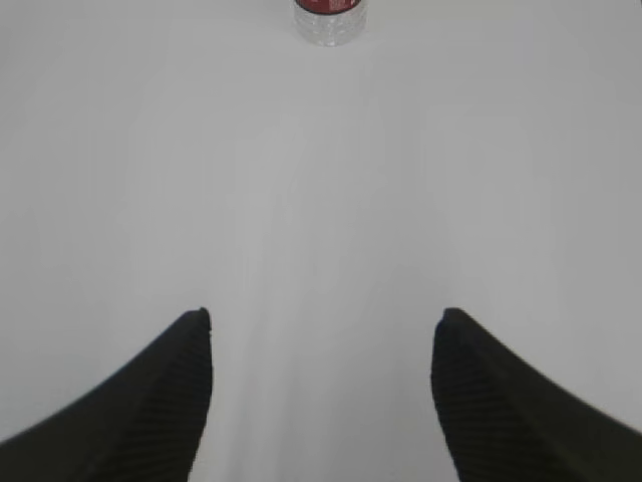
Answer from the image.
If I'm looking through this camera, how far away is the spot at pixel (26,178), in centimeters?
Answer:
39.3
If I'm looking through this camera, how far away is the spot at pixel (317,379), in centimeters?
Answer:
31.3
If I'm looking through this camera, how far away is the spot at pixel (552,409), in centimeters?
Answer:
7.6
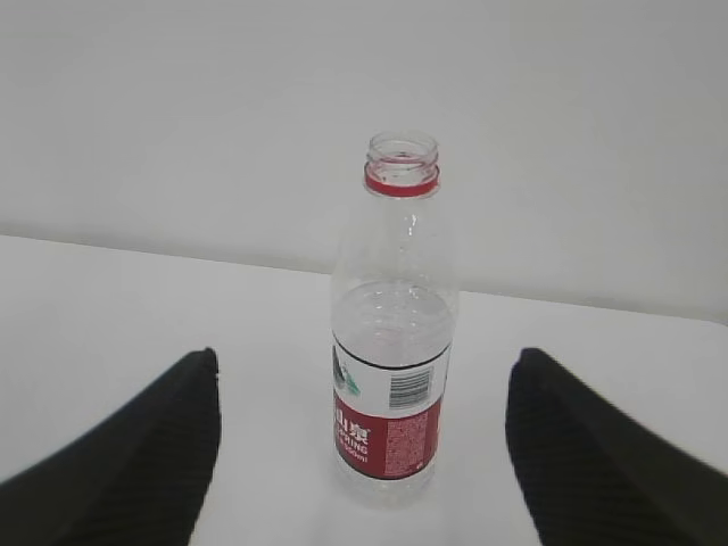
If I'm looking through this camera, how far away is the spot at pixel (256,98), in centimeters?
Answer:
45.3
If I'm looking through this camera, how far away is the spot at pixel (16,126), in centimeters?
Answer:
50.8
If I'm looking through this camera, how far away is the spot at pixel (15,485), in centimeters?
Answer:
7.1
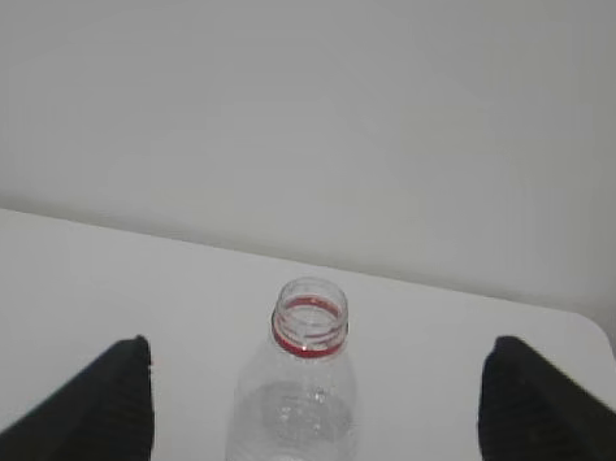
If I'm looking through this camera, how far away is the spot at pixel (138,433), in centimeters?
Answer:
11.0
If I'm looking through this camera, how far away is the spot at pixel (272,225), in centimeters?
Answer:
61.2
If I'm looking through this camera, how far away is the spot at pixel (293,37), in centimeters?
Answer:
49.8
